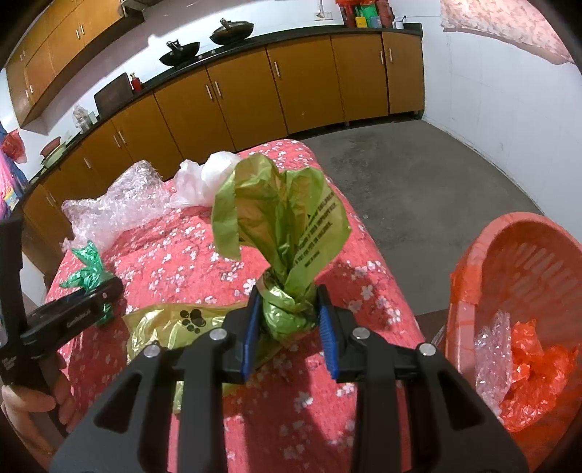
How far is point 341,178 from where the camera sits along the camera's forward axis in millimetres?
1096

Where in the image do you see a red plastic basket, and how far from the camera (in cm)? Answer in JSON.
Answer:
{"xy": [473, 262], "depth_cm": 12.4}

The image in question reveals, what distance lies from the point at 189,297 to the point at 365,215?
83.6 centimetres

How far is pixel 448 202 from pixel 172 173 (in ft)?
5.72

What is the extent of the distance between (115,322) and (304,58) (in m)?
1.53

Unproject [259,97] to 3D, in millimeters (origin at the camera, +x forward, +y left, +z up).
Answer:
(1222, 193, 889)

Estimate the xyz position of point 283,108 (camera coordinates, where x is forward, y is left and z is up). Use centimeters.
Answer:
(130.1, 3.9, 84.7)

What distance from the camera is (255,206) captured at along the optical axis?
0.284 feet

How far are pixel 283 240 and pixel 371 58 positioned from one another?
65.47 inches

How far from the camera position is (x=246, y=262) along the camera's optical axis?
7.01 inches

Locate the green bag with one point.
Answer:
[86,271]

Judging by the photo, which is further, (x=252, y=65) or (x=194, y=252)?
(x=252, y=65)

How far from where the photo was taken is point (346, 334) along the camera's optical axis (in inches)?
3.04

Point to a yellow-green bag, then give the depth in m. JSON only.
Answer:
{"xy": [284, 218], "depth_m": 0.091}

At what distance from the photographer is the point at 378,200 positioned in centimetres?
93.4

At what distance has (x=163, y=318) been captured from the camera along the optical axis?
0.368 feet

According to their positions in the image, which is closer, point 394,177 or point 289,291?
point 289,291

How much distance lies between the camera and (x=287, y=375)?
11.3 centimetres

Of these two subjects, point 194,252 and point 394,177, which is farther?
point 394,177

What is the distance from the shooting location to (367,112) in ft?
4.57
